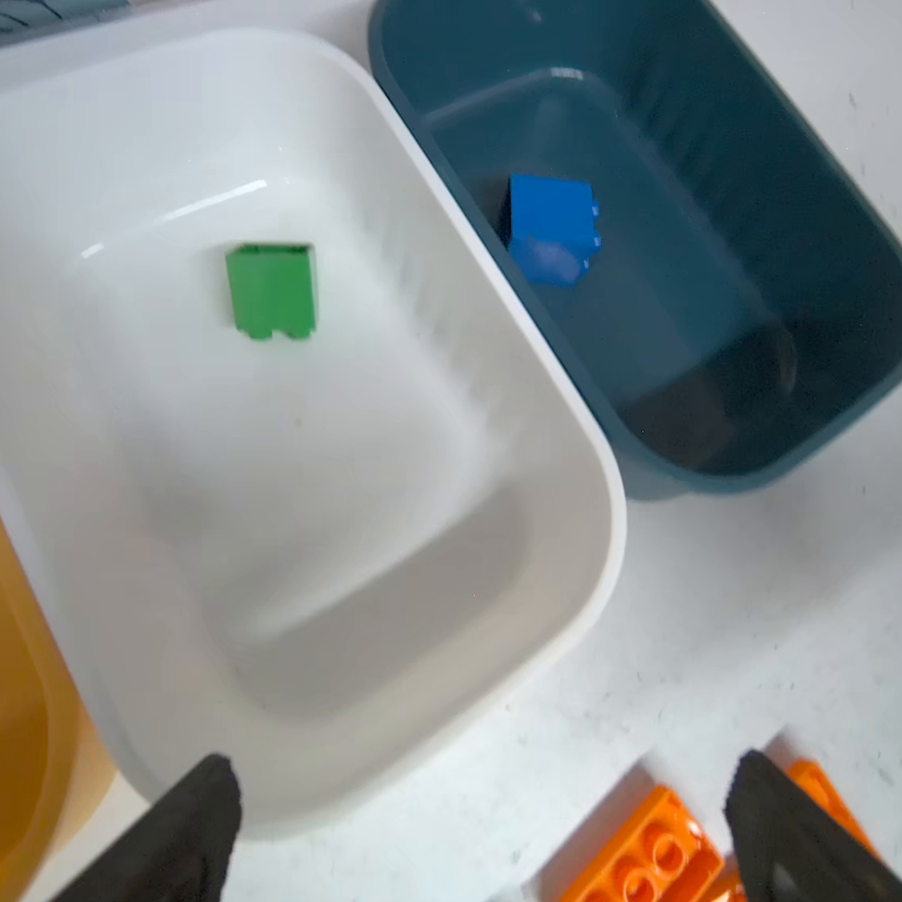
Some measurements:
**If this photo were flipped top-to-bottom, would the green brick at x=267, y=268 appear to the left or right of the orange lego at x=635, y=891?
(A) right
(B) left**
B

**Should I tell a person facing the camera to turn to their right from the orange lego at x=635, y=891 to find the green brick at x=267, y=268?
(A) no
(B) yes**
B

